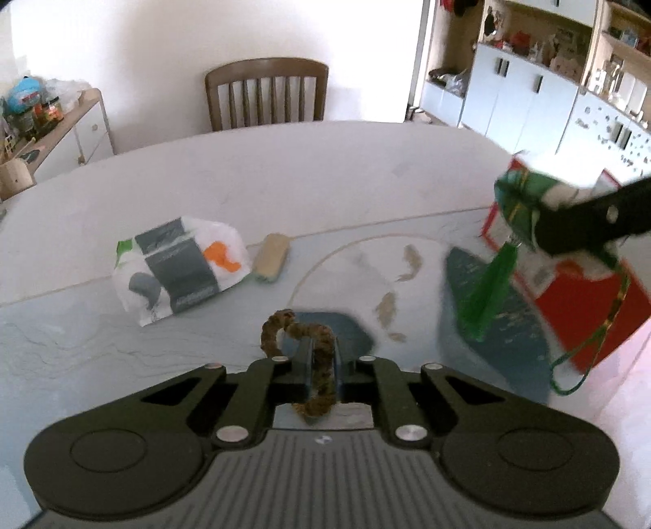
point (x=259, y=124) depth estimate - 108.5 cm
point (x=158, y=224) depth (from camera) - 31.0 cm
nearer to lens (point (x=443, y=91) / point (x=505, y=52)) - point (x=505, y=52)
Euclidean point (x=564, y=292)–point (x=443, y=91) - 290.7 cm
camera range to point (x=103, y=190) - 35.7 cm
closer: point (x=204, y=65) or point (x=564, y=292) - point (x=564, y=292)
